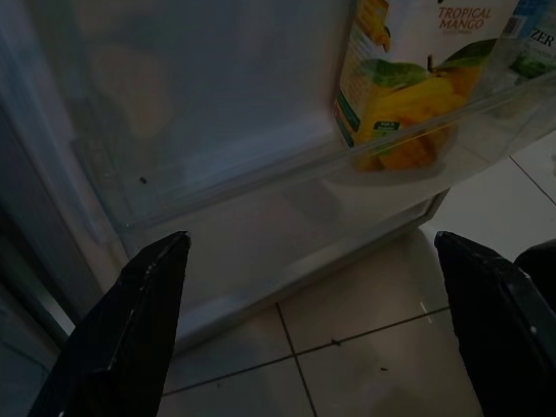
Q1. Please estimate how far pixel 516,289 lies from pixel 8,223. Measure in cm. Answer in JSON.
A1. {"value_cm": 25.2}

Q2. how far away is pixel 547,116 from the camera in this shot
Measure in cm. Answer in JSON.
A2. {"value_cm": 34.5}

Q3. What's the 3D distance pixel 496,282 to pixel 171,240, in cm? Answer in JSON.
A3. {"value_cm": 7.3}

